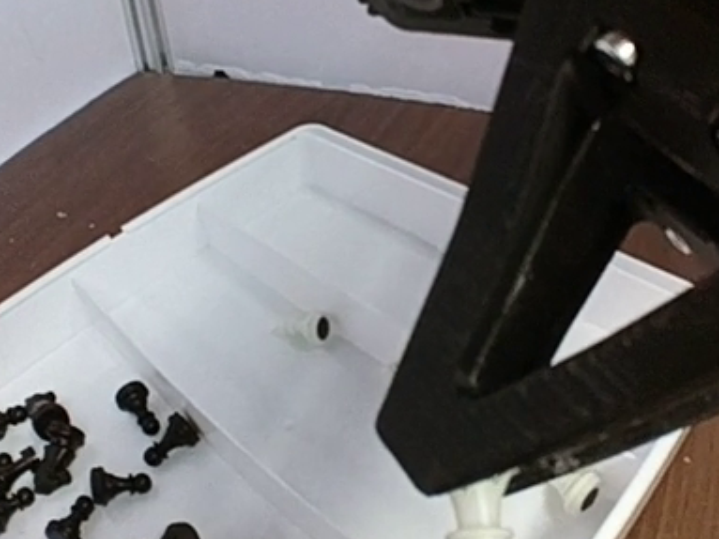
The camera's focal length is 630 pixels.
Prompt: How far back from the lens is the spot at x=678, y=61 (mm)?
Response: 68 millimetres.

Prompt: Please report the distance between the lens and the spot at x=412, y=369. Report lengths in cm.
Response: 9.1 centimetres.

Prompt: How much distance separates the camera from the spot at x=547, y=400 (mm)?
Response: 77 millimetres.

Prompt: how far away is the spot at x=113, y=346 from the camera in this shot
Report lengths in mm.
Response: 299 millimetres.

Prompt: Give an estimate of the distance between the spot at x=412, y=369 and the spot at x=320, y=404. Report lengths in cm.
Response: 18.2 centimetres.

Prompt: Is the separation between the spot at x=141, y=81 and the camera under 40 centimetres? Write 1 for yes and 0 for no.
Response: 0

